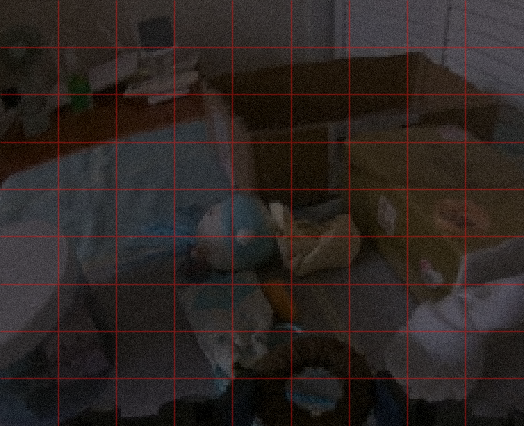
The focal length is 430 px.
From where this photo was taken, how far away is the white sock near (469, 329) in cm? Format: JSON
{"result_cm": 15.3}

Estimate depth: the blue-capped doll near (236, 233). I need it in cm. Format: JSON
{"result_cm": 24.1}

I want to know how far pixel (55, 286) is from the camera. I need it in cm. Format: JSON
{"result_cm": 17.4}

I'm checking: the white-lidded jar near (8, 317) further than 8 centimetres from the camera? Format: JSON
{"result": true}

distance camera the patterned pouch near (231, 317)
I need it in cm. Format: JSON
{"result_cm": 20.9}

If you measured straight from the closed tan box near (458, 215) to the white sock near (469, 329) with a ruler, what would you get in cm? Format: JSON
{"result_cm": 6.7}

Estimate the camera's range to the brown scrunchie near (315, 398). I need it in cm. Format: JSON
{"result_cm": 18.8}

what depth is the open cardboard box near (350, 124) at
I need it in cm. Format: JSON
{"result_cm": 28.3}

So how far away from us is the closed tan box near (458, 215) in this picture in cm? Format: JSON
{"result_cm": 19.8}

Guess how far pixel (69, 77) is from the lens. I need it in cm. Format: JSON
{"result_cm": 70.3}

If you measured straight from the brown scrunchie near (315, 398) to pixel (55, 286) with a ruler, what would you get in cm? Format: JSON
{"result_cm": 13.3}

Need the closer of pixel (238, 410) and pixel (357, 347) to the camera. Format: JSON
{"result": "pixel (238, 410)"}

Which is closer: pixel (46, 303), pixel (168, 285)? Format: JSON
{"result": "pixel (46, 303)"}

